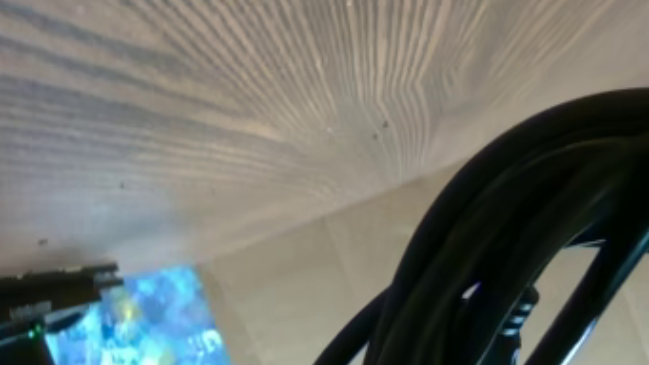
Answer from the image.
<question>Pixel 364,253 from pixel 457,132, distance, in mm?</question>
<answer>Roughly 434 millimetres.</answer>
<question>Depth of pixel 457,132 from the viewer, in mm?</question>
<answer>Roughly 542 millimetres.</answer>
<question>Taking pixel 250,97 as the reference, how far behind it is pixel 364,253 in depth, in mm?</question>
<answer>Roughly 722 millimetres.</answer>
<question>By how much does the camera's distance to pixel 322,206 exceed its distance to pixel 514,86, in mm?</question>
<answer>Roughly 339 millimetres.</answer>
